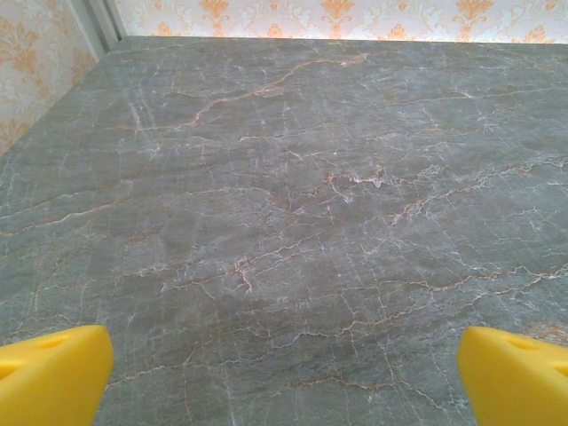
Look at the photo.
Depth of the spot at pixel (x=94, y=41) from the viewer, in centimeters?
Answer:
43
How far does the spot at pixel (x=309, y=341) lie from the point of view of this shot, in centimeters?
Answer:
17
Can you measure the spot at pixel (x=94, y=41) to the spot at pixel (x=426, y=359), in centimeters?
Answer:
49
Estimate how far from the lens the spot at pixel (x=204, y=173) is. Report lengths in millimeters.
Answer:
253
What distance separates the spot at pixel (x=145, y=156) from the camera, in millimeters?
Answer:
271
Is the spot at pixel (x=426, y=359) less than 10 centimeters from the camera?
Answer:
No
